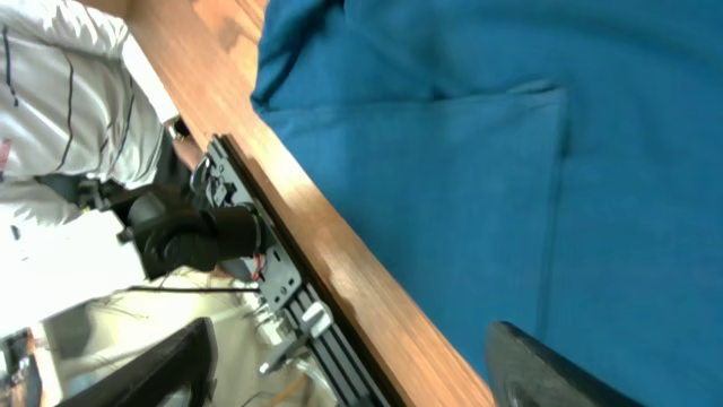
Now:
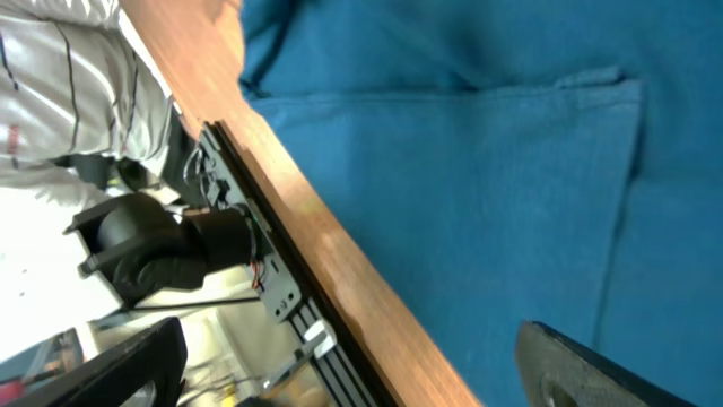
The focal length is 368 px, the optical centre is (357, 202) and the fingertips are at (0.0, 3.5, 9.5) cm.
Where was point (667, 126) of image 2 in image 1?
[582, 121]
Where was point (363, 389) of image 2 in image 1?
[358, 363]
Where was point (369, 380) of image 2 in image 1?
[363, 354]
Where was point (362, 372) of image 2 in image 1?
[356, 347]
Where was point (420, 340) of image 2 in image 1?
[407, 310]
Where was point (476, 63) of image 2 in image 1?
[446, 78]
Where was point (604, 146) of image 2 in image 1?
[540, 139]
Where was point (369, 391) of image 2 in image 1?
[364, 365]
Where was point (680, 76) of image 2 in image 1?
[587, 86]
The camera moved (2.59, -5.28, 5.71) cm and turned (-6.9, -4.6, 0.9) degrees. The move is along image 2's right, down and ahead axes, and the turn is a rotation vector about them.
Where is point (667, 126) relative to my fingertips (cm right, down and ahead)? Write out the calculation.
Match in image 1: (582, 121)
Lens distortion: small
With the camera's turn undone = (582, 121) rotated by (6.9, 4.6, -0.9) degrees = (632, 63)
Parallax in y = 63 − 126 = -63 px
Pixels from centre = 63 − 202 = -139 px
Depth = (focal length × move down − pixels from centre × move ahead) / parallax = (368 × (-5.28) − (-139) × 5.71) / (-63) = (-1943.04 − (-793.69)) / (-63) = -1149.35 / (-63) = 18.2 cm
Right of the camera ≈ 15.5 cm
Down from the camera ≈ -3.8 cm
From the fingertips = (right, down, depth) − fingertips = (15.5, -3.8, 18.2) − (0.0, 3.5, 9.5) = (15.5, -7.3, 8.7) cm
Between the fingers? no
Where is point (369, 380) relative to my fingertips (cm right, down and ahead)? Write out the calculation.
Match in image 1: (363, 354)
Lens distortion: small
With the camera's turn undone = (363, 354) rotated by (6.9, 4.6, -0.9) degrees = (394, 305)
Parallax in y = 305 − 380 = -75 px
Pixels from centre = 305 − 202 = 103 px
Depth = (focal length × move down − pixels from centre × move ahead) / parallax = (368 × (-5.28) − 103 × 5.71) / (-75) = (-1943.04 − 588.13) / (-75) = -2531.17 / (-75) = 33.7 cm
Right of the camera = (x − centre x) × depth / focal length = (369 − 357) × 33.7 / 368 = 1.1 cm
Down from the camera = (y − centre y) × depth / focal length = (380 − 202) × 33.7 / 368 = 16.3 cm
From the fingertips = (right, down, depth) − fingertips = (1.1, 16.3, 33.7) − (0.0, 3.5, 9.5) = (1.1, 12.8, 24.2) cm
Between the fingers? no
